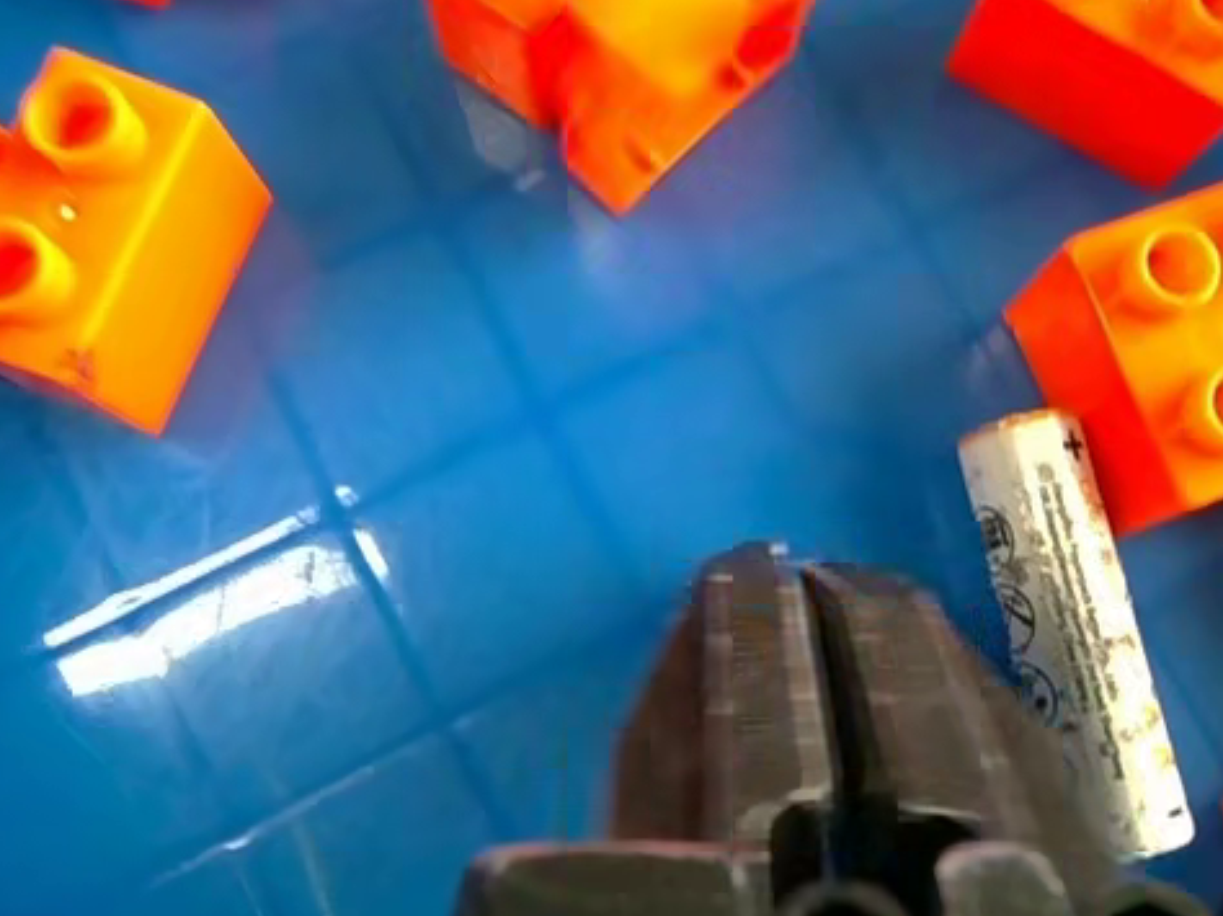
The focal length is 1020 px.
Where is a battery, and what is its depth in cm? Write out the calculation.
Position in the image: (1074, 617)
Endpoints: (1010, 415), (1135, 860)
Size in pixels = √((1135 − 1010)² + (860 − 415)²) = 462 px
Real size ≈ 4.8 cm
Distance from the camera = focal length × real size / size in pixels = 1020 × 4.8 / 462 = 10.6 cm
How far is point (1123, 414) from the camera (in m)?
0.11
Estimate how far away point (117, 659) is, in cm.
11.1
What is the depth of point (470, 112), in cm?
12.5
